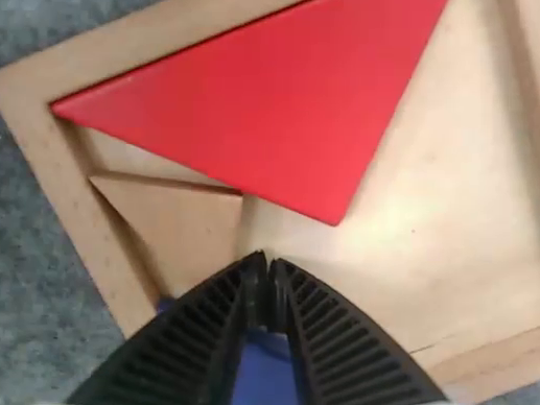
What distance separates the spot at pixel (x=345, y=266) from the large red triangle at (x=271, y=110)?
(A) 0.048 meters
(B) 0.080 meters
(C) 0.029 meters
(A)
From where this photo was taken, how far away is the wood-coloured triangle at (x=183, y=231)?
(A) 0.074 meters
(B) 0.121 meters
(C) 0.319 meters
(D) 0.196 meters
(B)
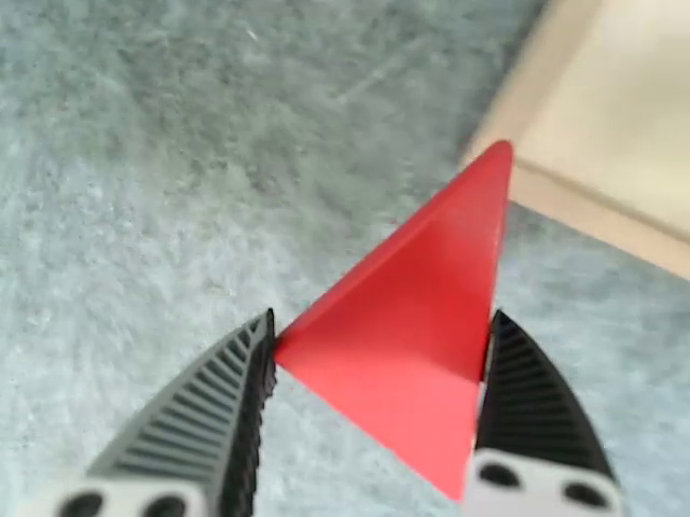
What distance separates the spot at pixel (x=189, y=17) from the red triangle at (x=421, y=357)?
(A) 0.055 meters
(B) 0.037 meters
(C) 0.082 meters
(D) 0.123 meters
(D)
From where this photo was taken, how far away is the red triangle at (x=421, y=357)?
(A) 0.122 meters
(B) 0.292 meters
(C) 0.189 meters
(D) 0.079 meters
(A)
